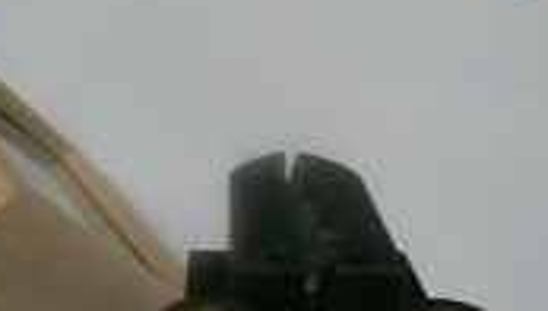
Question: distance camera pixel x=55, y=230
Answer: roughly 108 millimeters

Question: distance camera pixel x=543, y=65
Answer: roughly 311 millimeters

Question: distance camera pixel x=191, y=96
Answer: roughly 298 millimeters

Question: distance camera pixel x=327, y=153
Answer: roughly 274 millimeters

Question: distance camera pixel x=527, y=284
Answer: roughly 230 millimeters

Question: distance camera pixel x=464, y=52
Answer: roughly 318 millimeters

